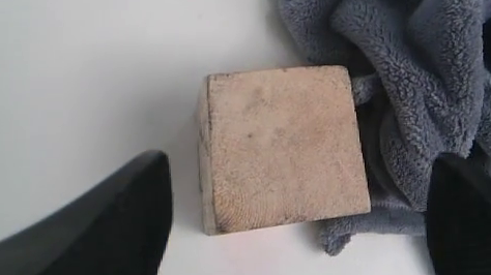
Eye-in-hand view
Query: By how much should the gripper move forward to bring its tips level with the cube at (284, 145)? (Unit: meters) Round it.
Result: 0.13 meters or so.
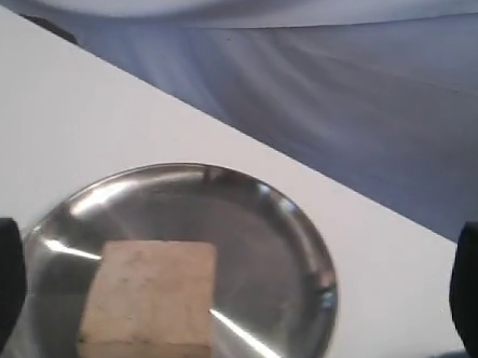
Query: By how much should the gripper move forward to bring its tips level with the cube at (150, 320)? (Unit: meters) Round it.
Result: 0.17 meters or so.
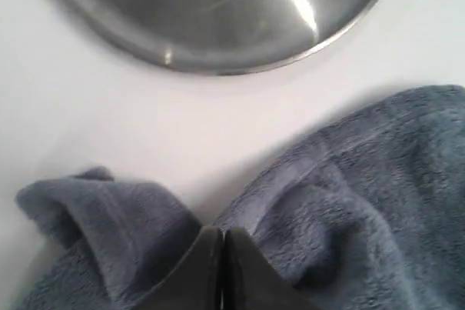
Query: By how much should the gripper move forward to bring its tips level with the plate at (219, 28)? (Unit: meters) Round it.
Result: 0.18 meters or so.
